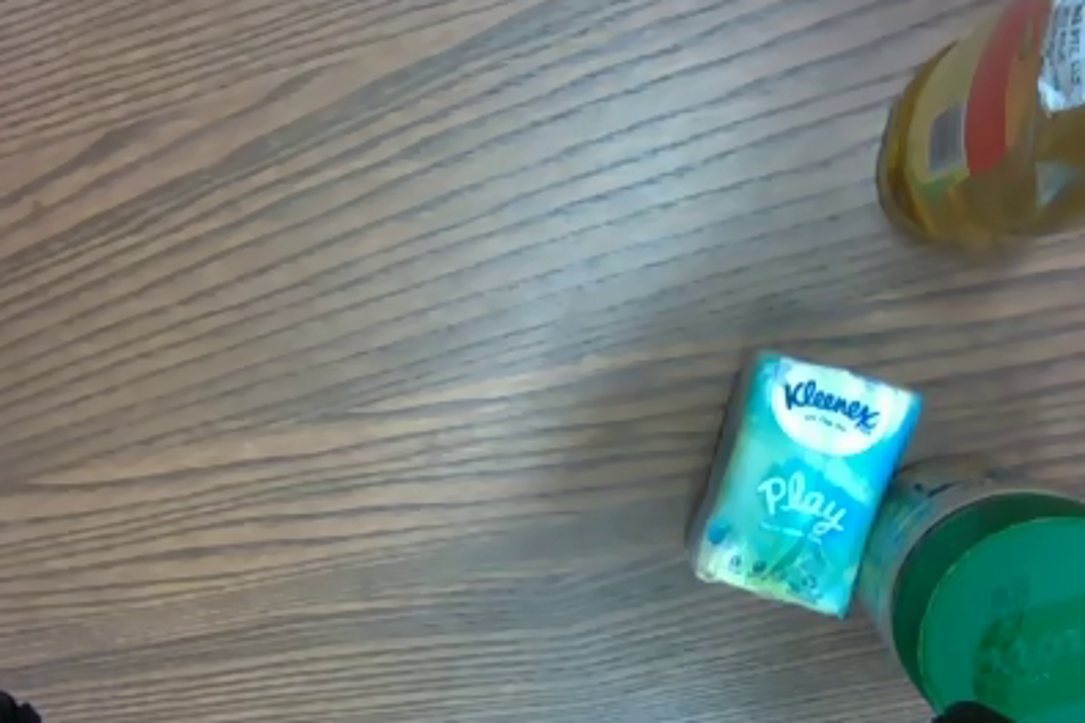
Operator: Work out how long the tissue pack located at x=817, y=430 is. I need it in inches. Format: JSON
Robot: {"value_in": 2.9}
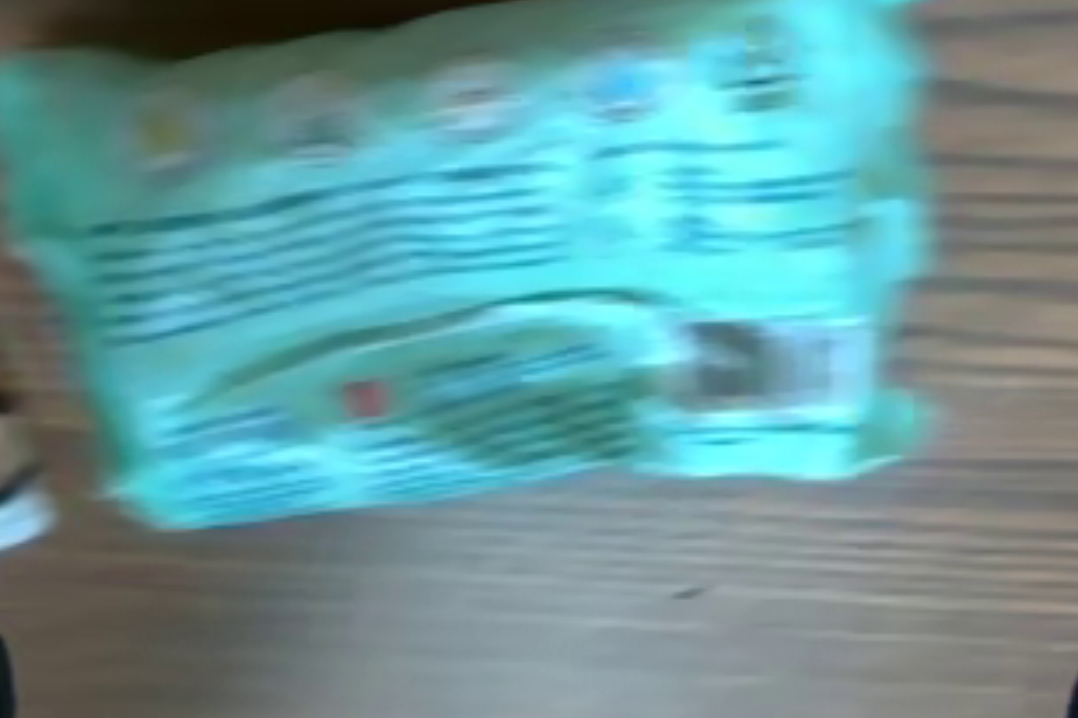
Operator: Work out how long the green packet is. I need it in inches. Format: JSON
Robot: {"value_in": 4.7}
